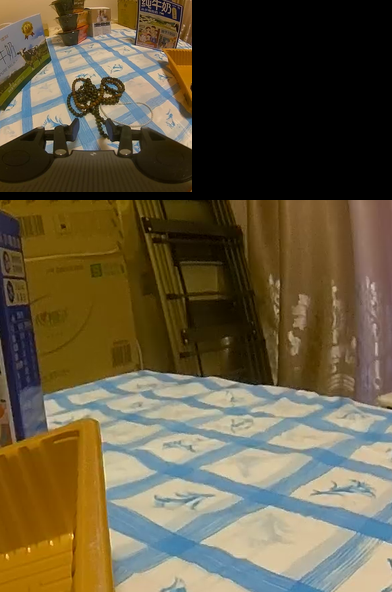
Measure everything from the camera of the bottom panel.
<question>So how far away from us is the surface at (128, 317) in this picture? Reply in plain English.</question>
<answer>The camera is 1061 mm from the surface at (128, 317).</answer>
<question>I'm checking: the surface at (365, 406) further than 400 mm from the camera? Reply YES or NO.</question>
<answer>YES.</answer>
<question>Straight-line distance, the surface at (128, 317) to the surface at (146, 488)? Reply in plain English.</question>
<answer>Around 660 mm.</answer>
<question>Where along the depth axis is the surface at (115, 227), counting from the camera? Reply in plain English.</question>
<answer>Approximately 1010 mm.</answer>
